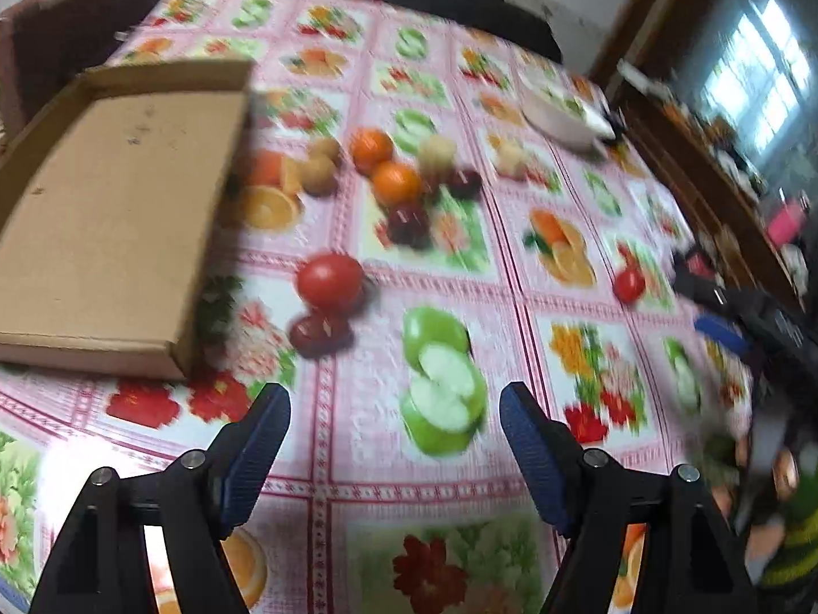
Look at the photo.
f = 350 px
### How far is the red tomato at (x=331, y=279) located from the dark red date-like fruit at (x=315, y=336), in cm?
Straight line: 2.8 cm.

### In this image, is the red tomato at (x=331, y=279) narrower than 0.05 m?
yes

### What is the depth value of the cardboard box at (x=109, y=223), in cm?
Around 16.9 cm.

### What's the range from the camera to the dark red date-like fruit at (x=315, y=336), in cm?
It's about 16.2 cm away.

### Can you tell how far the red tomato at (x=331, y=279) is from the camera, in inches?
Maybe 6.6 in.

